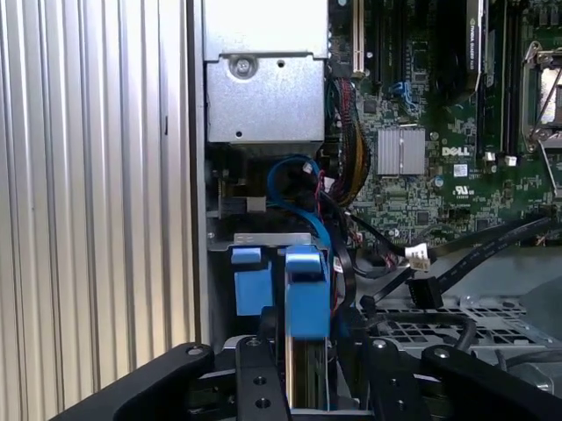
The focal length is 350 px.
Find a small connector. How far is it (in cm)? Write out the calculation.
Position in the image: (424, 289)
Edge pixels: (422, 278), (429, 309)
Span in the image = √((429 − 422)² + (309 − 278)²) = 32 px
Physical span ≈ 1.5 cm
Depth = focal length × physical span ÷ span in the image = 350 × 1.5 ÷ 32 = 16.4 cm
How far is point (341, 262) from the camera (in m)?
0.234
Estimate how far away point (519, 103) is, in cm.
31.6
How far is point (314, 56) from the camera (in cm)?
18.0
